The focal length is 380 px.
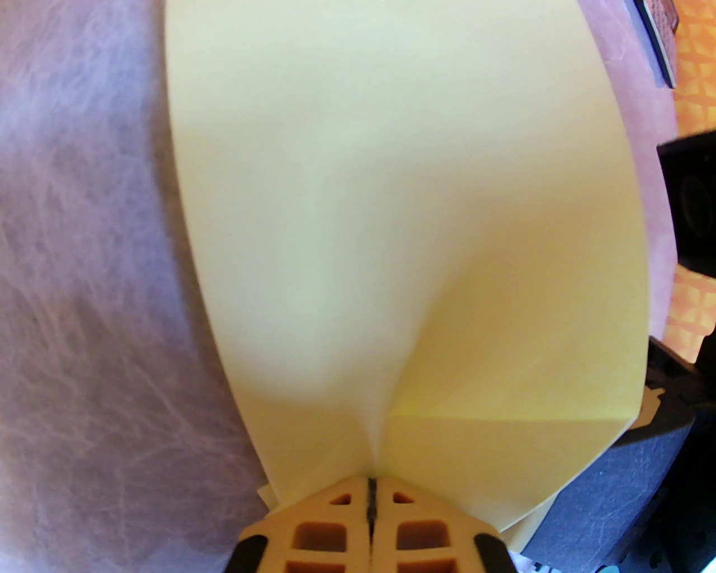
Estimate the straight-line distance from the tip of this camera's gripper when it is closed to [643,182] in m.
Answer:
0.27

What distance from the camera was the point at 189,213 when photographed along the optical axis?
5.3 cm

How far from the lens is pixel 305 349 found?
6.7cm

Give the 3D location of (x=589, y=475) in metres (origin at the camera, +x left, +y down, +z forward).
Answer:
(-0.054, 0.041, 0.067)

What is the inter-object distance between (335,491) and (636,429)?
0.244ft

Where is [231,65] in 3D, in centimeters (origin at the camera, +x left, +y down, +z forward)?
(2.0, -3.7, 4.8)

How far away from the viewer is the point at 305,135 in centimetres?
5.7

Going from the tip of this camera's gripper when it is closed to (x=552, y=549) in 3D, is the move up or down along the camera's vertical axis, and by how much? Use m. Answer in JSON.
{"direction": "down", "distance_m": 0.023}

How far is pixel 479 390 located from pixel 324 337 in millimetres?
32

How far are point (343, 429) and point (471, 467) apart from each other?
0.03 m

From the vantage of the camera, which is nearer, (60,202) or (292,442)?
(60,202)

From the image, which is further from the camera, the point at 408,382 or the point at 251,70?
the point at 408,382

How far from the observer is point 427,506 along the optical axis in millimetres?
71

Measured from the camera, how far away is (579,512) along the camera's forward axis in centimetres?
7.0

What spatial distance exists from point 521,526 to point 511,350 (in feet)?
0.16

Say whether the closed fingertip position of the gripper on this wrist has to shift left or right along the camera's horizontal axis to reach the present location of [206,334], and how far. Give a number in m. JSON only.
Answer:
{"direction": "left", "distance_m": 0.021}

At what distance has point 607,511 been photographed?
0.07 metres

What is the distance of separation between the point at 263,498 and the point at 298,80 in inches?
3.32

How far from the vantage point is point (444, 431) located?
0.07 m

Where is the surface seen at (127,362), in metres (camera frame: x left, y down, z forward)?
(0.039, 0.010, 0.053)

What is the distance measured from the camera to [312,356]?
0.221 feet

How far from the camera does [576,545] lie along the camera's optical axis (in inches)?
2.83

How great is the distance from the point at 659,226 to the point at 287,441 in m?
0.37

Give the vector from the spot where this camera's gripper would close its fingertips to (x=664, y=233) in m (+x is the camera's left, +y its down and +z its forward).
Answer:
(-0.326, -0.116, 0.192)

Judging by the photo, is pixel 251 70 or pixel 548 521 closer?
pixel 251 70
